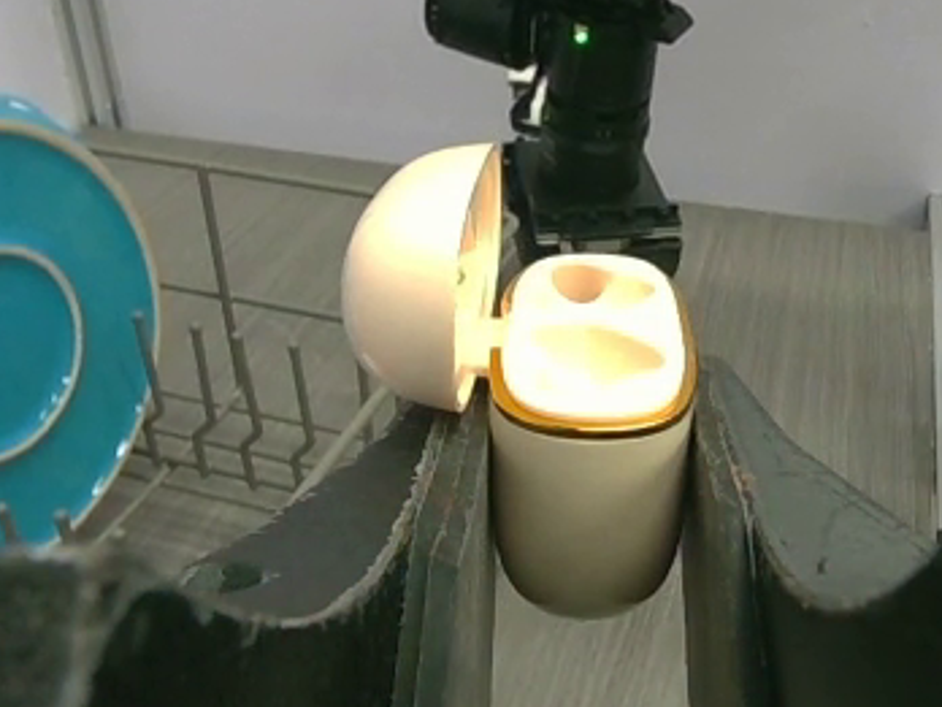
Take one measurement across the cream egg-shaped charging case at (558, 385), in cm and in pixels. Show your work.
Actual size ~ 5.2 cm
Opposite edges: (407, 165), (673, 551)
Apparent size = sqrt((673 - 407)**2 + (551 - 165)**2) = 469 px
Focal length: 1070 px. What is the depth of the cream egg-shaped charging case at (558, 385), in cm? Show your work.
Distance = focal length * actual size / apparent size = 1070 * 5.2 / 469 = 11.9 cm
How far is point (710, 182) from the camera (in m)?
0.85
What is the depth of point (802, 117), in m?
0.81
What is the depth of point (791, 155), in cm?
82.4
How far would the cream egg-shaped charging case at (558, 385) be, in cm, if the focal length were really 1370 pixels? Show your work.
Distance = focal length * actual size / apparent size = 1370 * 5.2 / 469 = 15.2 cm
